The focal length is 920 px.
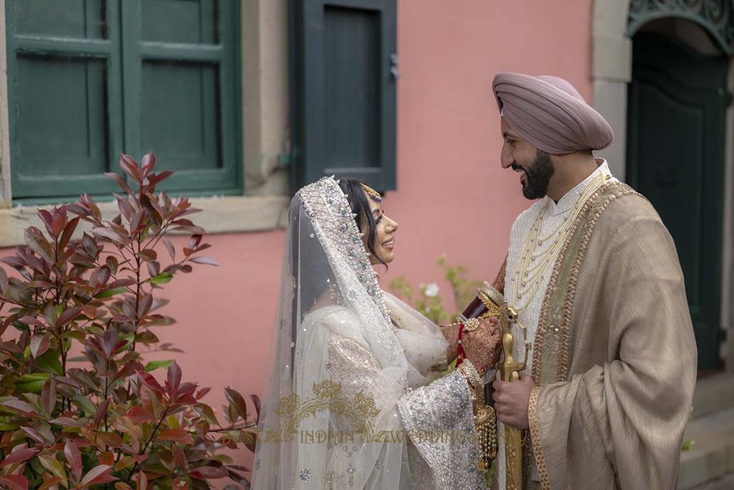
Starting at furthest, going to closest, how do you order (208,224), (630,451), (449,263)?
(449,263) → (208,224) → (630,451)

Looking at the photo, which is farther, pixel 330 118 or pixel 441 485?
pixel 330 118

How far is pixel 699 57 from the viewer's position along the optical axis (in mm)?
6605

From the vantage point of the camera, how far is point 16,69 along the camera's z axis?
3578 millimetres

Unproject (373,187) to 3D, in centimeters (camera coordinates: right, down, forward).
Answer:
(3, -28, 443)

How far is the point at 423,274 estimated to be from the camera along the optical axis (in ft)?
15.7

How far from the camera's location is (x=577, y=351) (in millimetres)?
2723

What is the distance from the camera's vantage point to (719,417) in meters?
6.12

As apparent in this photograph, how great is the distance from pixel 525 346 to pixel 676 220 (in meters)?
4.37

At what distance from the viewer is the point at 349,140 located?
4445mm

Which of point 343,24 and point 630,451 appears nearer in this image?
point 630,451

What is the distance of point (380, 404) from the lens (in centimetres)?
263

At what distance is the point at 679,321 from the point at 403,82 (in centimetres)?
246

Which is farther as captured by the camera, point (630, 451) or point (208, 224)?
point (208, 224)

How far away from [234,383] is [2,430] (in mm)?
1474

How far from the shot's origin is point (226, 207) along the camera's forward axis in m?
4.01

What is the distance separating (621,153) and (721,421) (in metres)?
1.92

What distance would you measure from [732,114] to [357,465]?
489 cm

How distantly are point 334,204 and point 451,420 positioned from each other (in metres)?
0.73

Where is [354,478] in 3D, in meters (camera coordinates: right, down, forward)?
(-0.04, 0.67, 2.64)

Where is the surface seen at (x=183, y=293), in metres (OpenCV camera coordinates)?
(-0.78, 0.20, 3.90)

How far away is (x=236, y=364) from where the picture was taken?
13.5 ft

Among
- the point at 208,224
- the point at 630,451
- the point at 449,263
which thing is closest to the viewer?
the point at 630,451
